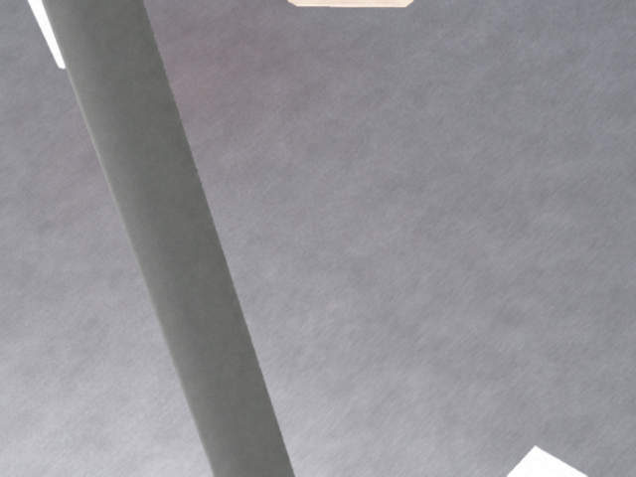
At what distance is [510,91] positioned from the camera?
2.536 meters

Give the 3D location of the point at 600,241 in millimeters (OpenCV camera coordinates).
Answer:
(375, 5, 2285)

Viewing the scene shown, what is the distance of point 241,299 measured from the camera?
2374 mm

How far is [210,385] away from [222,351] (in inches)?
0.93

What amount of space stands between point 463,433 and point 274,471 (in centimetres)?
116.4

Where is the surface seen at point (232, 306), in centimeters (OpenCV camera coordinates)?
(-4.5, 3.6, 90.9)

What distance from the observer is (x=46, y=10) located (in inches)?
31.19

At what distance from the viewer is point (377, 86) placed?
2.619 metres

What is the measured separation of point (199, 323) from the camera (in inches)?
35.36

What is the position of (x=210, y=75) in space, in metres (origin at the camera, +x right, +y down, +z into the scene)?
(-0.171, -0.260, 2.740)

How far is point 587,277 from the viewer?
7.370 ft

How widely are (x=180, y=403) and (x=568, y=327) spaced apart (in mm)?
517

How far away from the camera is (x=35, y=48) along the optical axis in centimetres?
290.9

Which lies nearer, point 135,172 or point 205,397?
point 135,172

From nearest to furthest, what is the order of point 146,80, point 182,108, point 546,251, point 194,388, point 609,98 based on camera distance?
point 146,80, point 194,388, point 546,251, point 609,98, point 182,108

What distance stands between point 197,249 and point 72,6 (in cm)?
15.4

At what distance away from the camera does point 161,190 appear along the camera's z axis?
0.845 m

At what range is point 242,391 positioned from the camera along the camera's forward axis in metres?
0.935

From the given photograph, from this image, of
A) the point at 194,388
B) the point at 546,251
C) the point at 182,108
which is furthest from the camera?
the point at 182,108

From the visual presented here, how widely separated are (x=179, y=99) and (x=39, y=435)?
0.659 m

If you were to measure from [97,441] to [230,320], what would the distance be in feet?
4.554

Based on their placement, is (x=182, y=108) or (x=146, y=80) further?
(x=182, y=108)
